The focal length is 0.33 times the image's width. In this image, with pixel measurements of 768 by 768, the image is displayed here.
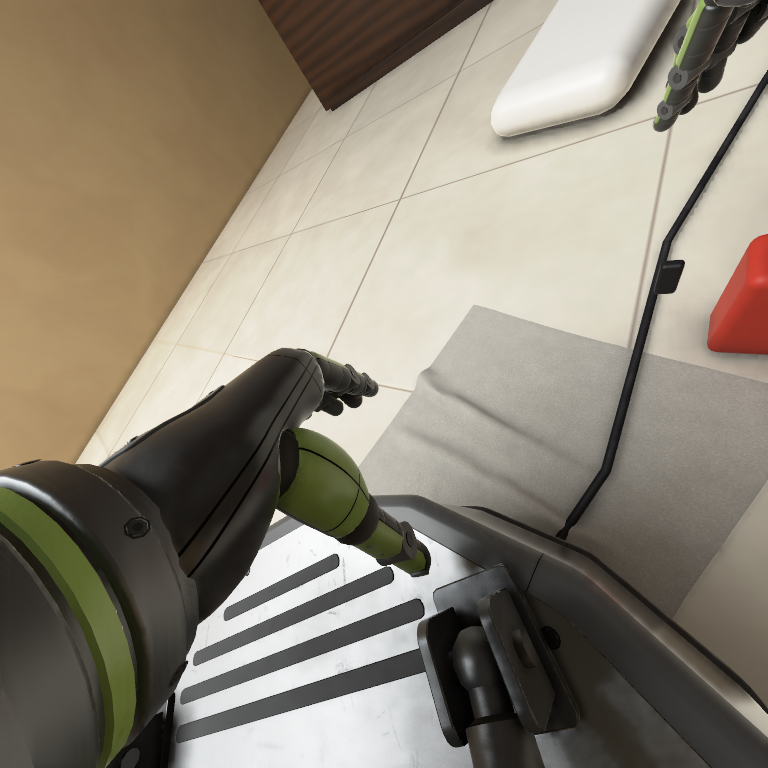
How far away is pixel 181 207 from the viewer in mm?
1787

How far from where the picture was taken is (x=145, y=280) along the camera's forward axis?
5.602 ft

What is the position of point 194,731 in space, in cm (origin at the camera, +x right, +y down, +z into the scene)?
(-15.1, 27.6, 22.6)

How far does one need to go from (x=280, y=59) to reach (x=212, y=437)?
322.8 cm

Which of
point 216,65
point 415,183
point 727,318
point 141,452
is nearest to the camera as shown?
point 141,452

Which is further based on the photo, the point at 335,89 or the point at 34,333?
the point at 335,89

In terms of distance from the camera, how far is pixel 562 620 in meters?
0.136

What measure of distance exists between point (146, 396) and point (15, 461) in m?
0.753

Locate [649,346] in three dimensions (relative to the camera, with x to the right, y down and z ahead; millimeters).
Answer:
(354, -50, 380)

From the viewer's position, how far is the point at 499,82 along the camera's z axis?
844 mm

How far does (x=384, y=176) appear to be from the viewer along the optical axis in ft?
3.266

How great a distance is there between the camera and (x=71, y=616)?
42mm

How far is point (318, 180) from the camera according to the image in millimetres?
1343

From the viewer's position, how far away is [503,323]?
51.0 cm

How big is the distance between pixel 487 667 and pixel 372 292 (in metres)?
0.739

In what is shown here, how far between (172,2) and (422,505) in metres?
2.932

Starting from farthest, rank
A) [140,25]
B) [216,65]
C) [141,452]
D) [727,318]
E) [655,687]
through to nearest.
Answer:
1. [216,65]
2. [140,25]
3. [727,318]
4. [655,687]
5. [141,452]

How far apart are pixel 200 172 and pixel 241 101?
2.031 ft

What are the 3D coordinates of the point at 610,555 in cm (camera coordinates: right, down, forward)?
(25.1, 19.0, 31.6)

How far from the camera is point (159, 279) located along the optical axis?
5.764 feet

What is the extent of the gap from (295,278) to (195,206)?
1.417 metres

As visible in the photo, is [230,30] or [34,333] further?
[230,30]
